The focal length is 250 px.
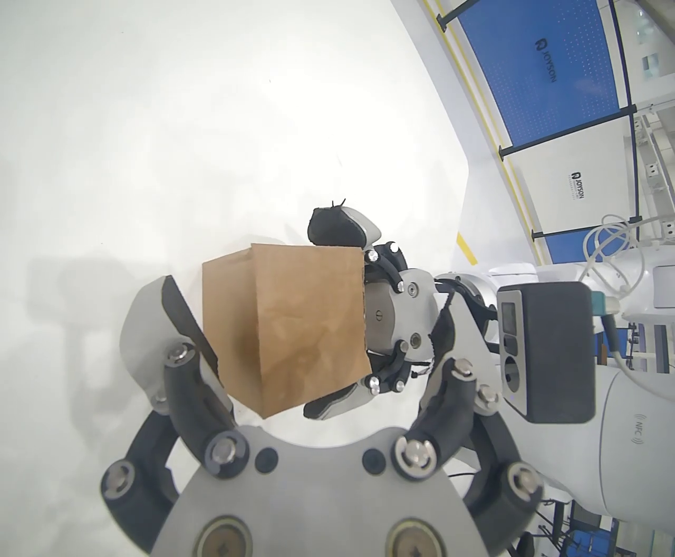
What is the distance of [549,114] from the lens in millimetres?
2268

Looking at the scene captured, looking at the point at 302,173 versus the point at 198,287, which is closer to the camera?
the point at 198,287

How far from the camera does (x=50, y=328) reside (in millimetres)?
122

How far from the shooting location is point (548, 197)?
2.960 metres

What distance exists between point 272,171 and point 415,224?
0.246m

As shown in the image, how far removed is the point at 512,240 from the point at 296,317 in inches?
144.32

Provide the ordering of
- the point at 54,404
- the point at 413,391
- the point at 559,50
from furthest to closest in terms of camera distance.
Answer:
the point at 559,50 > the point at 413,391 > the point at 54,404

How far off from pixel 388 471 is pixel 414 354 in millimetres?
144

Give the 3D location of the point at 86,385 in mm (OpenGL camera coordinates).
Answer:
(-130, -56, -130)

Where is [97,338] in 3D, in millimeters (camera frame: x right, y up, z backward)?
(-126, -31, -135)

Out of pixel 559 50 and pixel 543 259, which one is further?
pixel 543 259

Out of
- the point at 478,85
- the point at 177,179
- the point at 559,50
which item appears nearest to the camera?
the point at 177,179

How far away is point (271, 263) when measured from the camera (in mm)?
116

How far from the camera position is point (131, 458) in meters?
0.069

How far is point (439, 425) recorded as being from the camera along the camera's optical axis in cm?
6.5

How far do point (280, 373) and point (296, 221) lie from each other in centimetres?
15.2

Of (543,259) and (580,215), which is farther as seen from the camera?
(543,259)

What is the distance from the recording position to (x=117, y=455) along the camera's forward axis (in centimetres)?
13.6

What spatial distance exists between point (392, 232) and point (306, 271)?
0.782 ft

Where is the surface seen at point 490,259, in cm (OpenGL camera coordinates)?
(162.3, 22.3, -239.2)

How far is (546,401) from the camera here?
11.2 centimetres

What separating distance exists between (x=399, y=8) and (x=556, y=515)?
6377 mm

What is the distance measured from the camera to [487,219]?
7.951 feet
